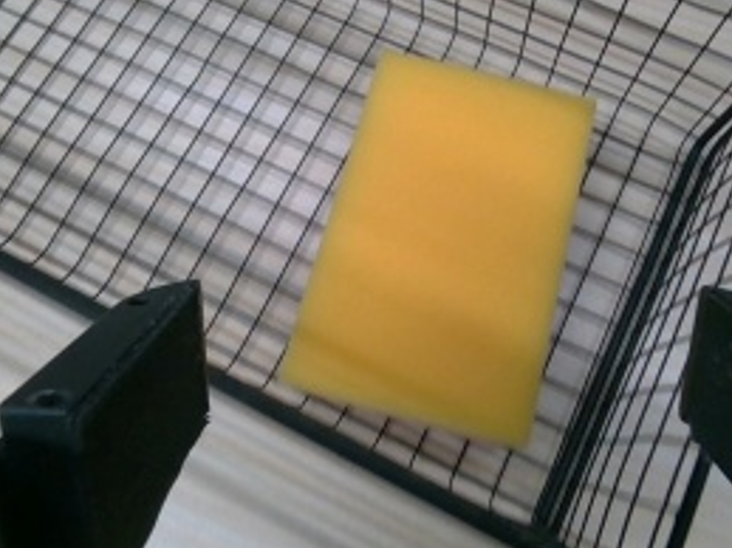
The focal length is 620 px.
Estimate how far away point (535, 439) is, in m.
0.189
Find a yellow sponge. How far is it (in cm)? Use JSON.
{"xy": [419, 343], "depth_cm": 16.4}
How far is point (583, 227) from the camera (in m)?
0.207
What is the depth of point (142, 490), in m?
0.074
